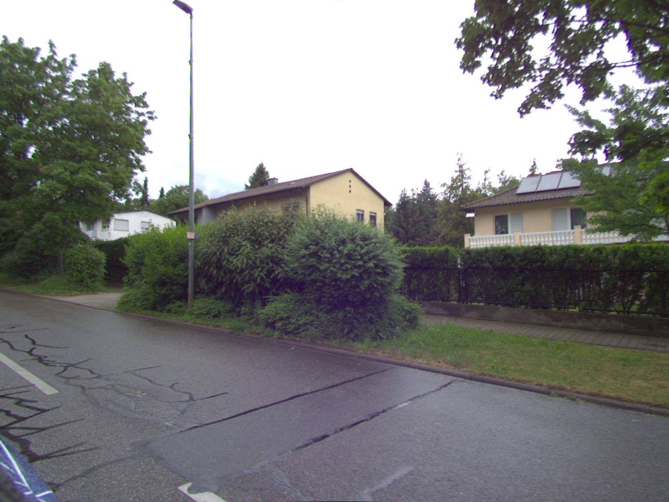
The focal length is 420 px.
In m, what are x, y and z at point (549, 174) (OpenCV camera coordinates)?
(14.72, -5.09, 28.27)

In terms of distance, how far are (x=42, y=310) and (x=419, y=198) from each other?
60724mm

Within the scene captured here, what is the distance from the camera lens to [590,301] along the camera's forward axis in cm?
939

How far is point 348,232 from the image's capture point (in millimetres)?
8701

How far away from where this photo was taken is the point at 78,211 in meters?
22.2

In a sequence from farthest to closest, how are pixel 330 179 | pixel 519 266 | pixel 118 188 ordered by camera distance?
pixel 330 179 → pixel 118 188 → pixel 519 266

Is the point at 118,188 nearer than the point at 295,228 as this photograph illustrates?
No

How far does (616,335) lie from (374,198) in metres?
31.4

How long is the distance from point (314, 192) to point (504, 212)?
46.6ft

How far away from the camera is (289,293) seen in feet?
32.6

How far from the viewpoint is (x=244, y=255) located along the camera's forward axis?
10206 millimetres

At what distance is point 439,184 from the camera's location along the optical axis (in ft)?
122

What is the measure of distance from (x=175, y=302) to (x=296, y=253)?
514 centimetres

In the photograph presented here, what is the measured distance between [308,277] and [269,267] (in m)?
1.45

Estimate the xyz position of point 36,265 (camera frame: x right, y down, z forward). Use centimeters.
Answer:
(-1630, 79, 2312)

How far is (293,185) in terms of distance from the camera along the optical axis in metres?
36.3

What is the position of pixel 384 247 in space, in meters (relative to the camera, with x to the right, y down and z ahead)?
(1.00, -0.07, 8.27)

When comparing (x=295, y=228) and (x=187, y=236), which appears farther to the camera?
(x=187, y=236)

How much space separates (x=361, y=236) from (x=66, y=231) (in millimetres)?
17889

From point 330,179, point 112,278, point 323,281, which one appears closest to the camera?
point 323,281

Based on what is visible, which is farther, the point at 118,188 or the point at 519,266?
the point at 118,188

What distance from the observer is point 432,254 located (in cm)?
1165

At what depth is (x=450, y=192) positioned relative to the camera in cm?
3659
